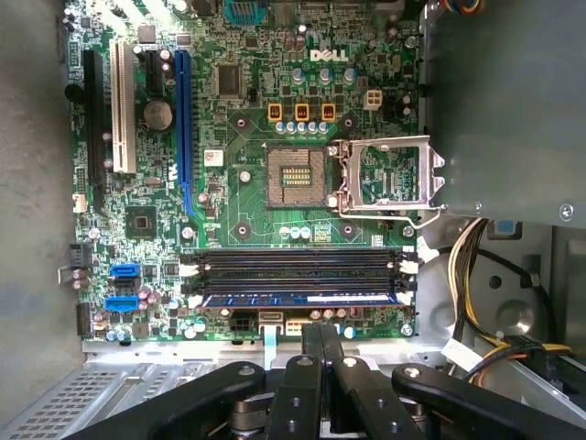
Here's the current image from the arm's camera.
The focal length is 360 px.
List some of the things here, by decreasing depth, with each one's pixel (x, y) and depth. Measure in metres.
- multicolored wire bundle: [463, 254]; 0.258 m
- green computer motherboard: [207, 174]; 0.256 m
- blue RAM stick: [324, 299]; 0.242 m

